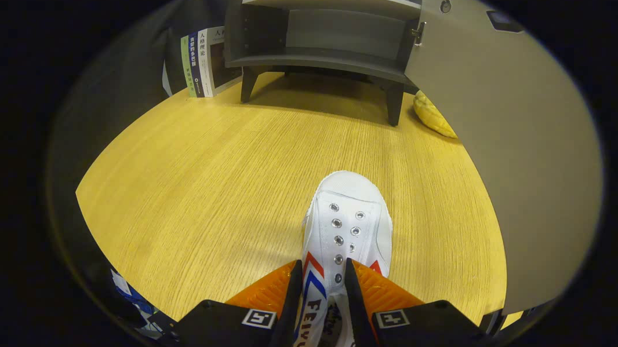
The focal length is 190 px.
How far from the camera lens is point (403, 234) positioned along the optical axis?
17.6cm

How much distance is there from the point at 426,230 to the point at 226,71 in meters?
0.586

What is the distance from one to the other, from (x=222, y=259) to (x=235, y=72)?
53.2cm

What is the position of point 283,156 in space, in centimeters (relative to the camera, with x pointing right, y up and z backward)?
(-3.5, 2.6, -25.5)

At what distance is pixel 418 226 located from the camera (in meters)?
0.181

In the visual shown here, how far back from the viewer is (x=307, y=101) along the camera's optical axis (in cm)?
37.3

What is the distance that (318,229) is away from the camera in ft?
0.453

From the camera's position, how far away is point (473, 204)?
0.197m

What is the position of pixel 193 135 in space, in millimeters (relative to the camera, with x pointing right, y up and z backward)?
(-219, 87, -305)

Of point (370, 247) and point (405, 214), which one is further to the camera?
point (405, 214)

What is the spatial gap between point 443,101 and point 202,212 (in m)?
0.291

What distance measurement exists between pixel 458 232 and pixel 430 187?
0.264 ft

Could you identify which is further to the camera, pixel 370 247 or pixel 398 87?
pixel 398 87

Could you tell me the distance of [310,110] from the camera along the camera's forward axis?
0.342m

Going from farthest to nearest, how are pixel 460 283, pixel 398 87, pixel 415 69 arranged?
pixel 398 87, pixel 415 69, pixel 460 283

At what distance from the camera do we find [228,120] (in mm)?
326

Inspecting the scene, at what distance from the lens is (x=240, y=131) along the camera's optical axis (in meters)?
0.299

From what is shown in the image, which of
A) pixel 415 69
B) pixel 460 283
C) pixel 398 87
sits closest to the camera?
pixel 460 283

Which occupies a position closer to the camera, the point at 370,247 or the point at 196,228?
the point at 370,247

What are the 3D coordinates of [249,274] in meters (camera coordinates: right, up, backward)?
(-0.060, -0.109, -0.152)

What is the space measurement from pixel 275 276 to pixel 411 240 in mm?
146

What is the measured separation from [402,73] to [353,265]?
33.3 centimetres

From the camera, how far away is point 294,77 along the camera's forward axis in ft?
1.629
